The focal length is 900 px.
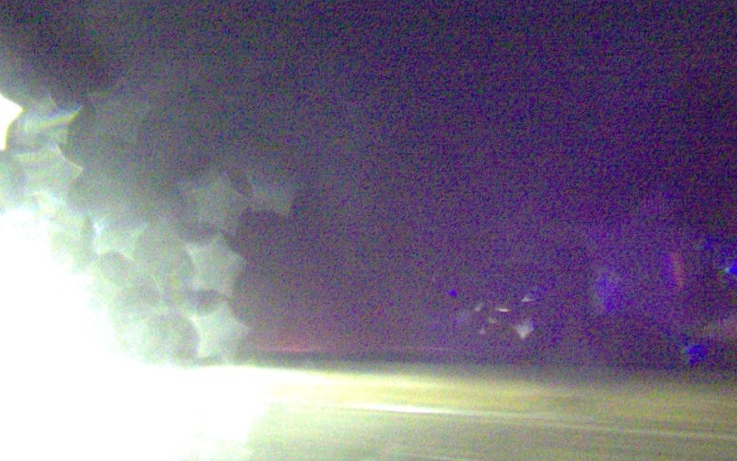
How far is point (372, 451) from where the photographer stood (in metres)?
10.7

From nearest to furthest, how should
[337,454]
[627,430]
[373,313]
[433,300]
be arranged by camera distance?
[337,454], [627,430], [373,313], [433,300]

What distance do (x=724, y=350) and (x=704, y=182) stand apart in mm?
46072

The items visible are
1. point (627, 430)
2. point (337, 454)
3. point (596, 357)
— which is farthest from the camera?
point (596, 357)

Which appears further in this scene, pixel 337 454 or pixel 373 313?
pixel 373 313

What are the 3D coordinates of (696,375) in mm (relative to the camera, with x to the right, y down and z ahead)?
(4751, 2073, 13623)

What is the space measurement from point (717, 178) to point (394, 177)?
19861 mm

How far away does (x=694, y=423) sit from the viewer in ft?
43.8

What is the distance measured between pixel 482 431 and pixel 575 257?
4172cm

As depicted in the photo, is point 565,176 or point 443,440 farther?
point 565,176

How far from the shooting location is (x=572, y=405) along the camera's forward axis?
14529 millimetres

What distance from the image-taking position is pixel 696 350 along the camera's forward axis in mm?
16474

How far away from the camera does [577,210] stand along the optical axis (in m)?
57.2

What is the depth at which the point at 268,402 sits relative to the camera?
18005 mm

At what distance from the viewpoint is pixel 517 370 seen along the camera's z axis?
1521cm

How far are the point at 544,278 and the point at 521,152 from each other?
25.6ft

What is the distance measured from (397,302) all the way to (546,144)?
1302cm

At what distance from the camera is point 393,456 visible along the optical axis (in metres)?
10.7

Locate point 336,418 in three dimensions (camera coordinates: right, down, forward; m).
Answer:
(-0.53, 3.07, 14.97)

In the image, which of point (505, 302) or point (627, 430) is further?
point (505, 302)

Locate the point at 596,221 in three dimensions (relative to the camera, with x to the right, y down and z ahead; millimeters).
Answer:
(12070, -392, 50144)

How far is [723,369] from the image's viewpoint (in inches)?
637

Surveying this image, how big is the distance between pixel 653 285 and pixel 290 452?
153 feet
